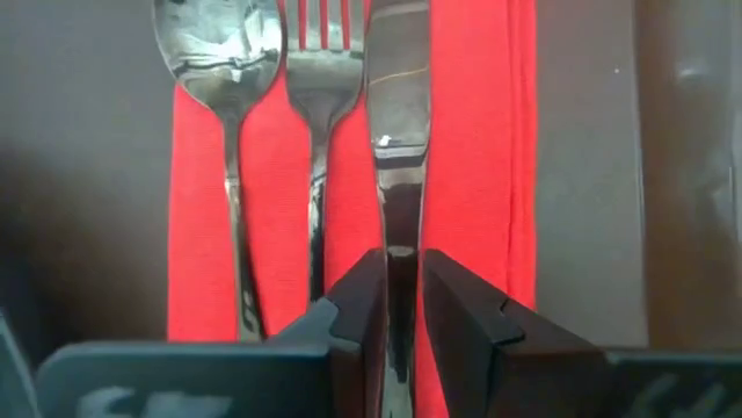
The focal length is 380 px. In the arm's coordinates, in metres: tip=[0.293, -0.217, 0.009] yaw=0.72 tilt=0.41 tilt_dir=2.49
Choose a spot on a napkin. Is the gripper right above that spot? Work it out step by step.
Napkin: at (478, 218)
Going straight down, the gripper lands at: (407, 270)
Offset right in the picture ≈ 0.021 m
Offset up in the picture ≈ 0.015 m
Picture right, in the arm's axes = (cos(yaw), sin(yaw)) = (cos(0.72), sin(0.72)) = (0.752, 0.659)
Picture up, in the arm's axes = (-sin(yaw), cos(yaw)) = (-0.659, 0.752)
Move = offset right · picture right + offset up · picture up = 0.021 · (0.752, 0.659) + 0.015 · (-0.659, 0.752) = (0.006, 0.025) m
Target = tip + move = (0.293, -0.217) + (0.006, 0.025) = (0.299, -0.192) m
Length of the move = √(0.006² + 0.025²) = 0.026 m
Lined up (within 0.02 m)? 0.026 ≥ 0.02, so no
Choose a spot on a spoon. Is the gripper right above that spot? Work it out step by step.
Spoon: at (220, 35)
Going straight down, the gripper lands at: (407, 270)
Offset right in the picture ≈ -0.057 m
Offset up in the picture ≈ 0.071 m
Picture right, in the arm's axes = (cos(yaw), sin(yaw)) = (cos(0.72), sin(0.72)) = (0.752, 0.659)
Picture up, in the arm's axes = (-sin(yaw), cos(yaw)) = (-0.659, 0.752)
Move = offset right · picture right + offset up · picture up = -0.057 · (0.752, 0.659) + 0.071 · (-0.659, 0.752) = (-0.090, 0.016) m
Target = tip + move = (0.293, -0.217) + (-0.090, 0.016) = (0.203, -0.201) m
Length of the move = √((-0.090)² + 0.016²) = 0.091 m
Lined up (within 0.02 m)? 0.091 ≥ 0.02, so no
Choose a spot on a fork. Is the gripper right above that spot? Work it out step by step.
Fork: at (322, 67)
Going straight down, the gripper lands at: (407, 270)
Offset right in the picture ≈ -0.026 m
Offset up in the picture ≈ 0.061 m
Picture right, in the arm's axes = (cos(yaw), sin(yaw)) = (cos(0.72), sin(0.72)) = (0.752, 0.659)
Picture up, in the arm's axes = (-sin(yaw), cos(yaw)) = (-0.659, 0.752)
Move = offset right · picture right + offset up · picture up = -0.026 · (0.752, 0.659) + 0.061 · (-0.659, 0.752) = (-0.060, 0.029) m
Target = tip + move = (0.293, -0.217) + (-0.060, 0.029) = (0.233, -0.188) m
Length of the move = √((-0.060)² + 0.029²) = 0.067 m
Lined up (within 0.02 m)? 0.067 ≥ 0.02, so no
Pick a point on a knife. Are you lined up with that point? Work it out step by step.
Knife: at (398, 38)
Going straight down, the gripper lands at: (407, 270)
Offset right in the picture ≈ -0.002 m
Offset up in the picture ≈ 0.070 m
Picture right, in the arm's axes = (cos(yaw), sin(yaw)) = (cos(0.72), sin(0.72)) = (0.752, 0.659)
Picture up, in the arm's axes = (-sin(yaw), cos(yaw)) = (-0.659, 0.752)
Move = offset right · picture right + offset up · picture up = -0.002 · (0.752, 0.659) + 0.070 · (-0.659, 0.752) = (-0.048, 0.051) m
Target = tip + move = (0.293, -0.217) + (-0.048, 0.051) = (0.245, -0.166) m
Length of the move = √((-0.048)² + 0.051²) = 0.070 m
Lined up (within 0.02 m)? 0.070 ≥ 0.02, so no
